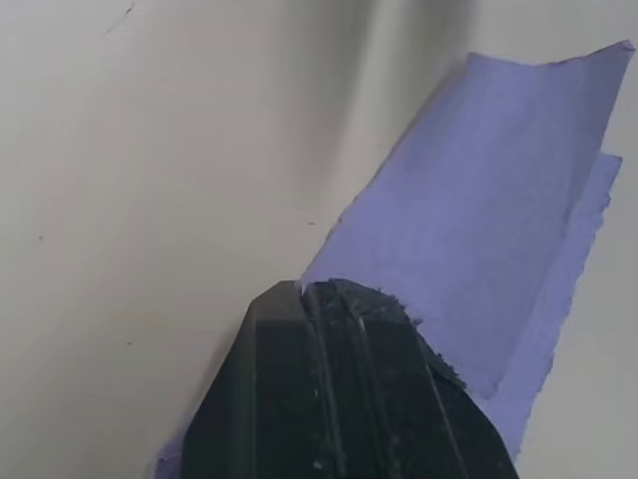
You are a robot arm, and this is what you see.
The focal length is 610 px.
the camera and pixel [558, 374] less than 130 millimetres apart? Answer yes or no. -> yes
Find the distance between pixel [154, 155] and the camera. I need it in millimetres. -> roughly 112 millimetres
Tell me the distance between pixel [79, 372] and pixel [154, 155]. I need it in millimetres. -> roughly 42 millimetres
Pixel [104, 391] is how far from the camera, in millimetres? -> roughly 90 millimetres
